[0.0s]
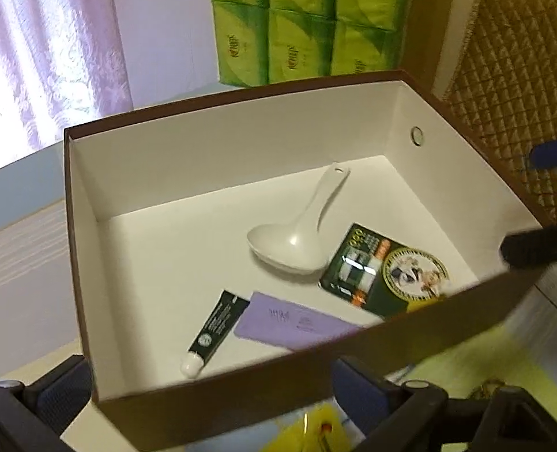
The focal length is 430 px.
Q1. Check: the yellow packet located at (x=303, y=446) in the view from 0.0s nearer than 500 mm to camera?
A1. yes

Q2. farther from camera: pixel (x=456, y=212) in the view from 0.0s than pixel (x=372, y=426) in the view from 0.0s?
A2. yes

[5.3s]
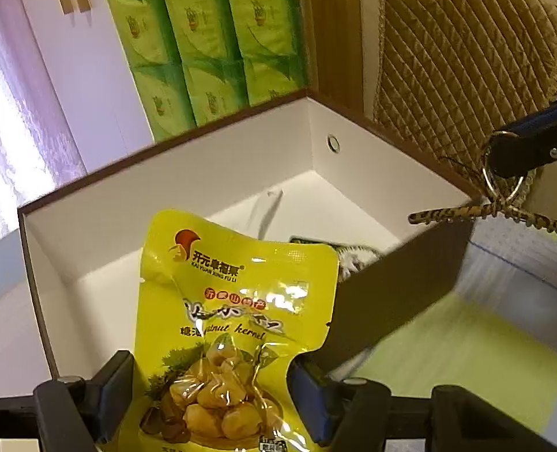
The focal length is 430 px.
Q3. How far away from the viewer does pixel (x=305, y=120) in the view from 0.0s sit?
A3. roughly 429 mm

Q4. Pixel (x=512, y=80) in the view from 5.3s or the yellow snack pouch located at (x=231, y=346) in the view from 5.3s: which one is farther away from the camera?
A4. pixel (x=512, y=80) in the view from 5.3s

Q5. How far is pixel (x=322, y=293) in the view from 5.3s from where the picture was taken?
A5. roughly 167 mm

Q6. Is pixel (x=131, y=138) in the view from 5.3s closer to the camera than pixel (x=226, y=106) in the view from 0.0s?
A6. no

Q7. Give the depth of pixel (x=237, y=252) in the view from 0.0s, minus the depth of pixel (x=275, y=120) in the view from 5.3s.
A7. -83 mm

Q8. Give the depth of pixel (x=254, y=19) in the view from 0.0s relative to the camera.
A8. roughly 522 mm

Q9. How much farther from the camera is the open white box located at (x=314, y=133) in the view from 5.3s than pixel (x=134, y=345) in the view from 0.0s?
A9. 186 mm

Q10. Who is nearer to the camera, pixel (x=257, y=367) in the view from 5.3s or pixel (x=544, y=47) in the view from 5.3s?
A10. pixel (x=257, y=367) in the view from 5.3s

